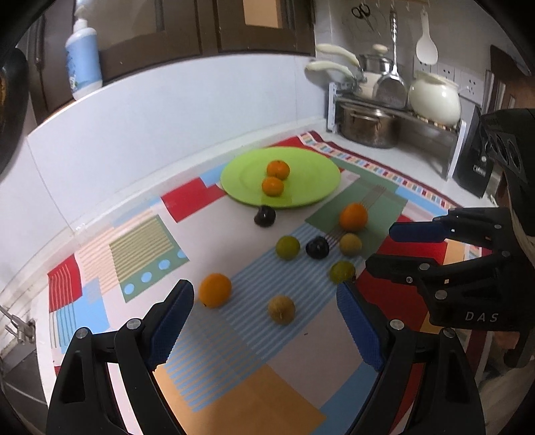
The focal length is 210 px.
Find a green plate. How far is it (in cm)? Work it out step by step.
Position in the image: (314, 175)
Endpoints: (220, 177), (340, 177)
Size in the image = 340 - 220 = 120 px
Real size ≈ 21.3 cm
Depth = focal length · real size / size in the image = 210 · 21.3 / 120 = 37.3 cm
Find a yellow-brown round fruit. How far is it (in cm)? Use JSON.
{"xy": [281, 307], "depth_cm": 17.4}
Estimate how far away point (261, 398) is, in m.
0.13
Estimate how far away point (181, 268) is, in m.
0.24
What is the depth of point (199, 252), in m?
0.26
